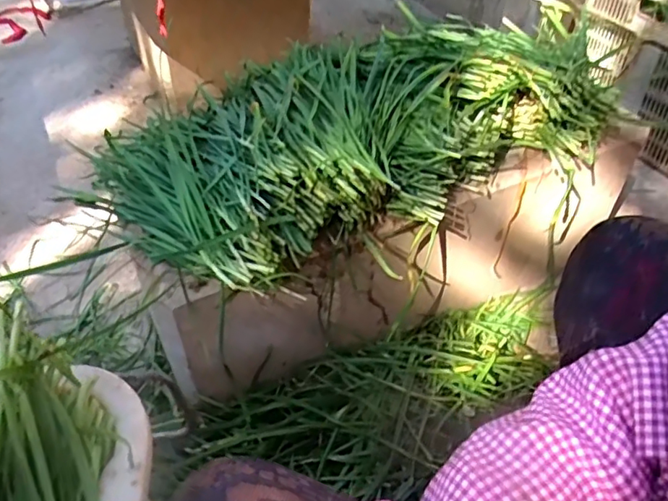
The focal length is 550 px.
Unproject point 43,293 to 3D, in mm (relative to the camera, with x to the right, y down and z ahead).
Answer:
(-536, 80, 1002)

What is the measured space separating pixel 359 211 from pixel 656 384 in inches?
15.60

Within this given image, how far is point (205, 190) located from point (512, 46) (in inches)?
22.75

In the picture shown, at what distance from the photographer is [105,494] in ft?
1.260

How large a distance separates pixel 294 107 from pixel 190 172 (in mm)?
160

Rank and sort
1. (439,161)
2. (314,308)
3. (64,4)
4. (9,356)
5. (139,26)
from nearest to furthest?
(9,356) < (439,161) < (314,308) < (139,26) < (64,4)

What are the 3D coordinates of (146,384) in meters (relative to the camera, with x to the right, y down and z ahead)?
(-0.269, 0.192, 0.782)

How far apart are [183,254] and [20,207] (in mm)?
754

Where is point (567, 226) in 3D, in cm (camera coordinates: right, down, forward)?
(41.8, -4.3, 99.1)

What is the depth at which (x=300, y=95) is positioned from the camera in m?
0.718

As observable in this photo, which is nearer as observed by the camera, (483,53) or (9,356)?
(9,356)

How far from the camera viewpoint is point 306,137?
0.653m

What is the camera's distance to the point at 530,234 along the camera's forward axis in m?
0.941

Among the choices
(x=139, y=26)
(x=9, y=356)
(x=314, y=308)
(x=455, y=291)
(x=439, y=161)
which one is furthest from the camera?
(x=139, y=26)

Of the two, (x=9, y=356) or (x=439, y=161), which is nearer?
(x=9, y=356)

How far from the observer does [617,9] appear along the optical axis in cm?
135.5

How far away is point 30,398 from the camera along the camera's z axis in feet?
1.206

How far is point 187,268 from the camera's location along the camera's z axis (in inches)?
23.71

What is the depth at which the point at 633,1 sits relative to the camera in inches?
52.15

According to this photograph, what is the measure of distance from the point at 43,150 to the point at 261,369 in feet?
2.922

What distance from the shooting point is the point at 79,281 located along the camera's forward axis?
1022 mm

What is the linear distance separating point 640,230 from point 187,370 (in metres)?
0.543

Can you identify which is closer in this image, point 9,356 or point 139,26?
point 9,356
